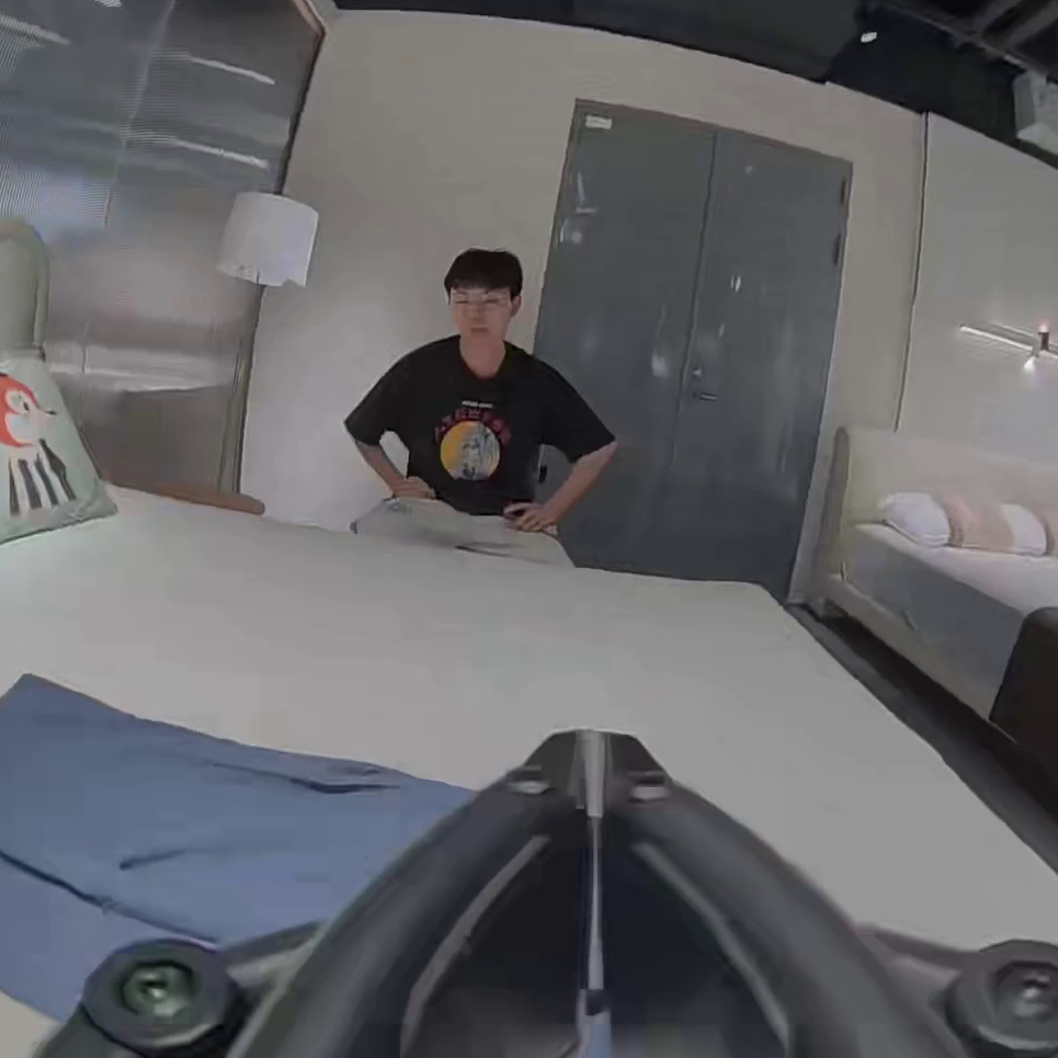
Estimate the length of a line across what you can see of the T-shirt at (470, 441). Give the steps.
Physical span ≈ 44.8 cm
Opposite edges: (435, 492), (531, 355)
Apparent span = √((531 - 435)² + (492 - 355)²) = 167 px
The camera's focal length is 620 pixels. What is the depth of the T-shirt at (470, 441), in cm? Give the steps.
Distance from the camera = focal length × physical span / apparent span = 620 × 44.8 / 167 = 166.3 cm
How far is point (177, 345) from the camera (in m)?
2.043
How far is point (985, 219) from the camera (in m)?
2.942
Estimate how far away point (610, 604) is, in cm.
111.4
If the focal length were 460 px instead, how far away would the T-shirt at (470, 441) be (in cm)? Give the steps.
Distance from the camera = focal length × physical span / apparent span = 460 × 44.8 / 167 = 123.4 cm
